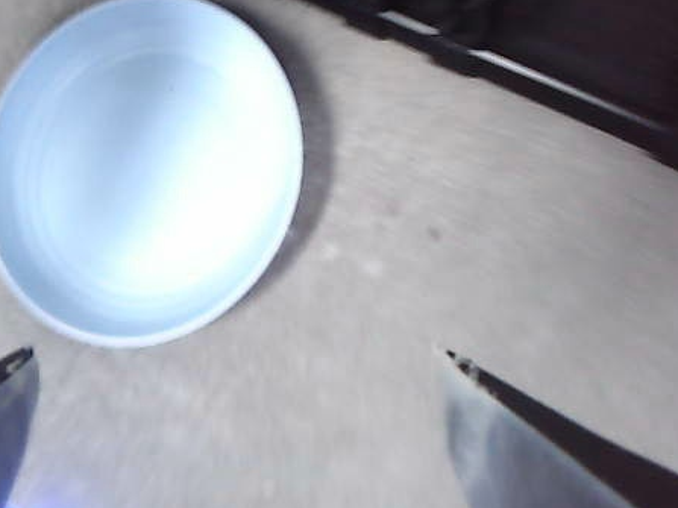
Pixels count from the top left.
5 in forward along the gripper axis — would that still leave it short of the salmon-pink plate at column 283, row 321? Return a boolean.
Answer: The camera can't see the salmon-pink plate from here.
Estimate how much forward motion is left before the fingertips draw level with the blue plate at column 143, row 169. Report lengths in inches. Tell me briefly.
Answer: About 11 in.
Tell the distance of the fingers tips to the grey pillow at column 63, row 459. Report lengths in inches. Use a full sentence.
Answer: I don't see the grey pillow anywhere in the frame.
